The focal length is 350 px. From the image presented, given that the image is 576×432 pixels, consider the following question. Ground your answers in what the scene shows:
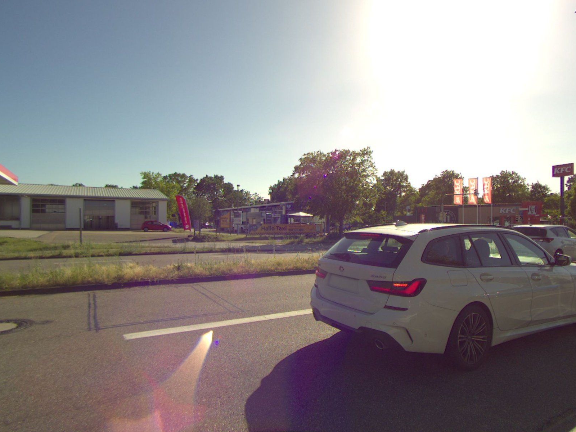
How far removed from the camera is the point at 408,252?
3.49 meters

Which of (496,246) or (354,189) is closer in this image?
(496,246)

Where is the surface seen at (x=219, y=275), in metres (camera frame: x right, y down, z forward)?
(-1.71, 1.43, 8.86)

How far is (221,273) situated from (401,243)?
608 centimetres

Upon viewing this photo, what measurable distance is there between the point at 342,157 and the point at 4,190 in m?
42.8

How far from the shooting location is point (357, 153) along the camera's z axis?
33.1 meters

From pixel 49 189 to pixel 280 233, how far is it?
35711mm

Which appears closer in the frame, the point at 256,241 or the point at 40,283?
the point at 40,283

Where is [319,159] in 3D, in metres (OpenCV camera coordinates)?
(2.94, -4.99, 32.49)

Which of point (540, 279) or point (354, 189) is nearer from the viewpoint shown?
point (540, 279)

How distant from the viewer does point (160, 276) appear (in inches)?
325

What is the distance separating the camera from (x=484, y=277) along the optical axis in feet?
12.5

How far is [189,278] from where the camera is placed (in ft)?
27.5

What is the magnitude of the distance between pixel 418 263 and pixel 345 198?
28723 mm

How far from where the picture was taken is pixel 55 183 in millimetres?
56244

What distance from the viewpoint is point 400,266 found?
3390 millimetres

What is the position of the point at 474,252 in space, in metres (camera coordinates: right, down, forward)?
(2.05, 0.39, 3.85)

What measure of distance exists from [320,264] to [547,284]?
2.83m

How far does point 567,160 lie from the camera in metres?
77.2

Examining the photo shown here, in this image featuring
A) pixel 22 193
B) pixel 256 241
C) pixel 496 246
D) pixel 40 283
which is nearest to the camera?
pixel 496 246

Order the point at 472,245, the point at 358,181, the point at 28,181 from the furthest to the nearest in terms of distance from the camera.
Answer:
1. the point at 28,181
2. the point at 358,181
3. the point at 472,245

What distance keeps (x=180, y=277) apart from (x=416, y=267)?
20.6 feet

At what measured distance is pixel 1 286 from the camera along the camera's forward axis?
22.3 feet
